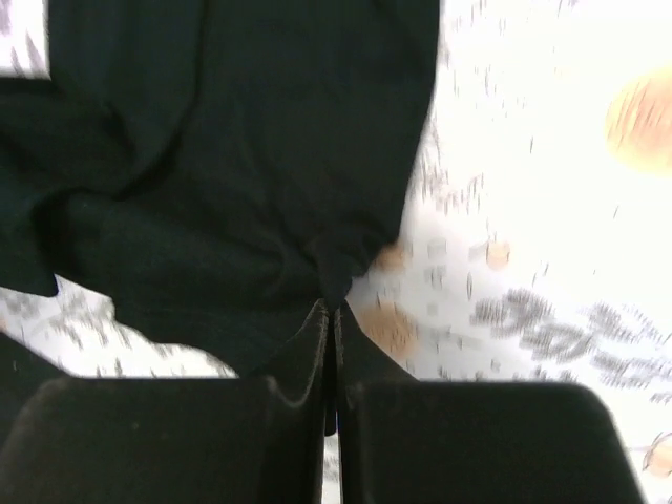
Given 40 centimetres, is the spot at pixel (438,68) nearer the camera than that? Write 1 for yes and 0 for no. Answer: 1
